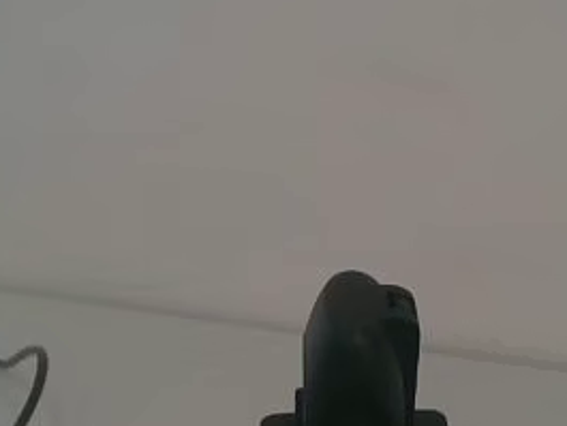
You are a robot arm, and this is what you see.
Depth reading at the spot at pixel (24, 5)?
The camera sees the spot at pixel (24, 5) at a depth of 554 millimetres.
What is the depth value of the spot at pixel (336, 362)?
Seen from the camera, the spot at pixel (336, 362) lies at a depth of 156 millimetres.
Depth check: which is nearer the camera, the spot at pixel (512, 46) or the spot at pixel (197, 157)?
Looking at the spot at pixel (512, 46) and the spot at pixel (197, 157), what sits nearer the lens is the spot at pixel (512, 46).
depth from camera for the spot at pixel (240, 360)
The spot at pixel (240, 360) has a depth from the camera of 521 millimetres.
Give me the depth of the spot at pixel (251, 260).
The camera's distance to the spot at pixel (251, 260) comes out to 572 millimetres.
Are the camera and the spot at pixel (354, 46) less than 1000 millimetres apart?
yes
